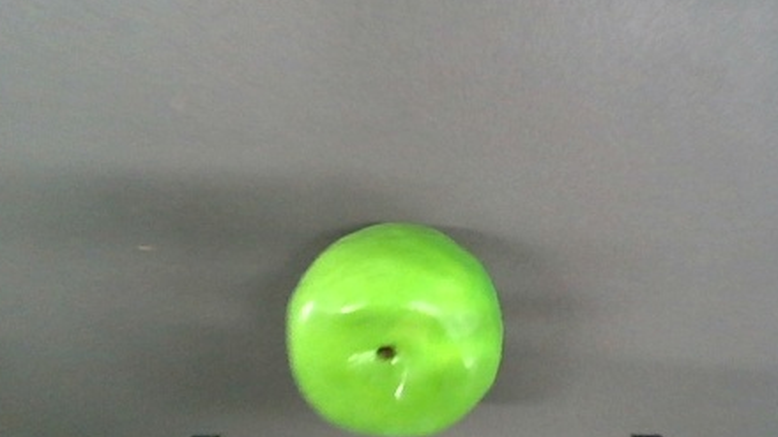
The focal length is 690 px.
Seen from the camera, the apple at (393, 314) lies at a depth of 217 mm.
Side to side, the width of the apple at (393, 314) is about 72 mm.
